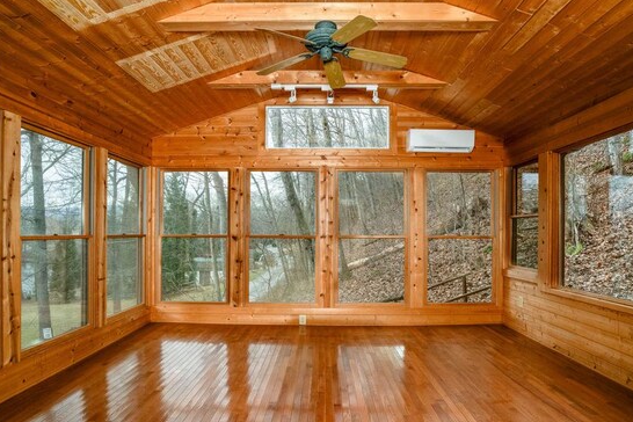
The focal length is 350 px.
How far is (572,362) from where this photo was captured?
352cm

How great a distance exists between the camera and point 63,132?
11.7 feet

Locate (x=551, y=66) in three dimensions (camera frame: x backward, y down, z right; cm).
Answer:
(-307, -128, 209)

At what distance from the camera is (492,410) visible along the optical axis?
2.55 meters

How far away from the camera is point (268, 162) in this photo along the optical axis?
16.9 feet

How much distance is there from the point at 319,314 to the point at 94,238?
2984 millimetres

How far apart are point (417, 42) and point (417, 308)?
3.47m

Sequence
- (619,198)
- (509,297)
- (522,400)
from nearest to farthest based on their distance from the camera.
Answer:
1. (522,400)
2. (619,198)
3. (509,297)

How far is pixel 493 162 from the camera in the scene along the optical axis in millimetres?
5059

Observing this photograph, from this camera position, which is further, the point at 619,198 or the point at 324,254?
the point at 324,254

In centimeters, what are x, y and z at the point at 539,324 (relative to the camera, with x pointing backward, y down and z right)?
(-414, 140, 275)

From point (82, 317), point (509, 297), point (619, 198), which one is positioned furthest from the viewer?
point (509, 297)

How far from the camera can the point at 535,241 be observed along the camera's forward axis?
4417mm

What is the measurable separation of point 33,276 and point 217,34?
279 centimetres

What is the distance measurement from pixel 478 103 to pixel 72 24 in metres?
4.09

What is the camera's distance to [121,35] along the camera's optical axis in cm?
288

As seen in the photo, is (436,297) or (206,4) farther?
(436,297)

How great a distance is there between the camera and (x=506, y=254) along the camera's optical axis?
4961 mm

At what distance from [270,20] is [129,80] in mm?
1645

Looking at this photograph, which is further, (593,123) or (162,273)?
(162,273)

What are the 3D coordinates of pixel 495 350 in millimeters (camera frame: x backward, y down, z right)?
(-3867, 1608, 2060)

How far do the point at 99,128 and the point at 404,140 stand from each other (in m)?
3.90

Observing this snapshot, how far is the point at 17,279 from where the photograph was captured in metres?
2.99
